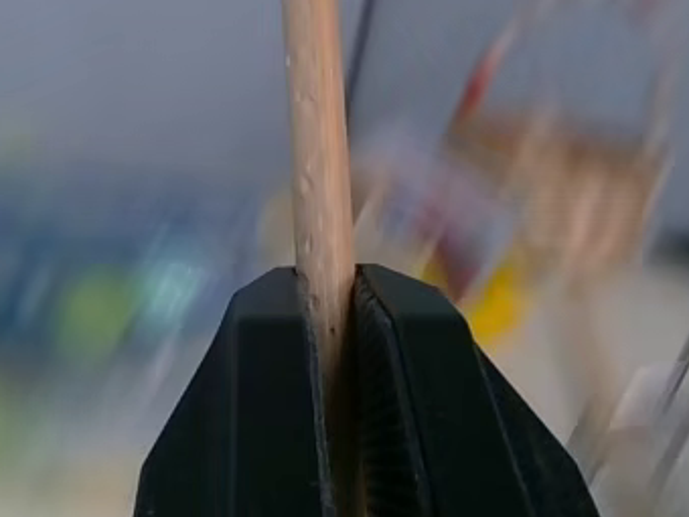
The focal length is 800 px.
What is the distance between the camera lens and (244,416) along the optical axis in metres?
0.066

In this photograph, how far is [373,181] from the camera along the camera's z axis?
1.657 ft

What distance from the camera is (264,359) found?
0.236 ft

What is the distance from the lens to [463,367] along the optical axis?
74 mm

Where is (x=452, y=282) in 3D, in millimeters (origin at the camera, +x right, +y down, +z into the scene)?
(63, 15, 495)

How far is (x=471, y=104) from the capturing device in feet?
2.338

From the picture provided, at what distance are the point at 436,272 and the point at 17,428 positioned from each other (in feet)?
0.860

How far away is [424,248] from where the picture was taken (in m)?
0.498

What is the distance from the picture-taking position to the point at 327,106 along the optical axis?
9.2 centimetres

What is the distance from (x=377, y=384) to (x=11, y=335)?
1.018 ft

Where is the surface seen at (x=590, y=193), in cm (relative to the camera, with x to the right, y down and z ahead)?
(19.4, -5.2, 67.1)

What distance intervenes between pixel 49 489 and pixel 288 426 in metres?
0.306

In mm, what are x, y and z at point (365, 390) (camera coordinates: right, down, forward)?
(2, 13, 82)

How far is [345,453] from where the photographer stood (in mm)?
85

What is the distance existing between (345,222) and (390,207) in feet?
1.358

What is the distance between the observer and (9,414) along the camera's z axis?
332mm
